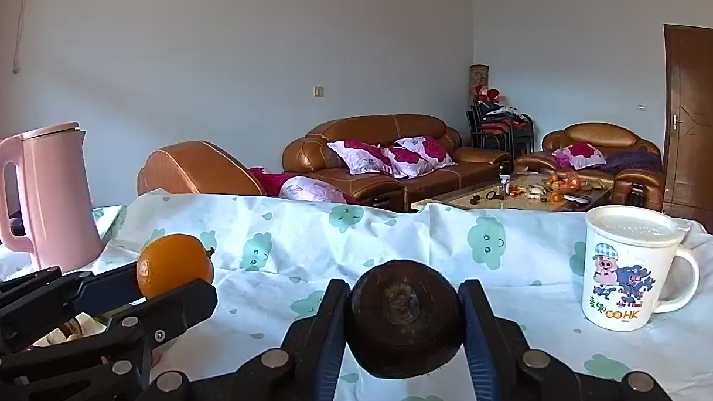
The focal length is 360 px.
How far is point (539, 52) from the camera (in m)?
4.044
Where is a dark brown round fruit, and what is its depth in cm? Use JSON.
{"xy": [405, 318], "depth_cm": 10.4}
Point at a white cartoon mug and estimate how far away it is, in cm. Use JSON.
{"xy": [629, 268], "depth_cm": 25.1}
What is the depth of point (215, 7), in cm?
217.5
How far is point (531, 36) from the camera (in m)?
4.057
